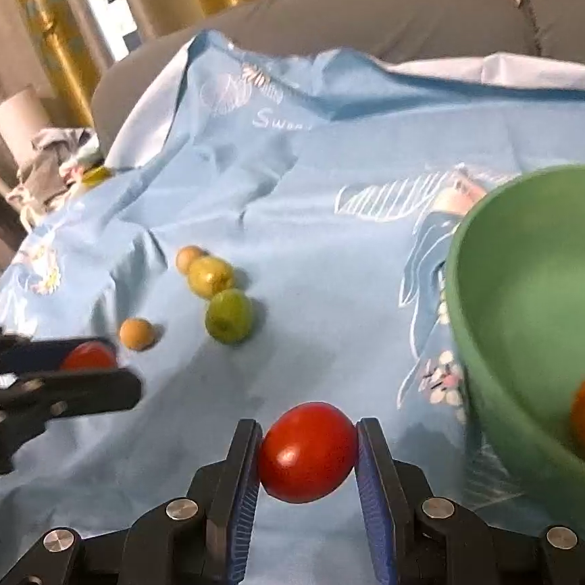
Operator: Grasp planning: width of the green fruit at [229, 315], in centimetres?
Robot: 3.2 centimetres
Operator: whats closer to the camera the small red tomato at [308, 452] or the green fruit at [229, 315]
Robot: The small red tomato
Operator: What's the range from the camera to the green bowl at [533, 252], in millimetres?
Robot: 213 millimetres
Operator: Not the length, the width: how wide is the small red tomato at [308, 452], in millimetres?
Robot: 30 millimetres
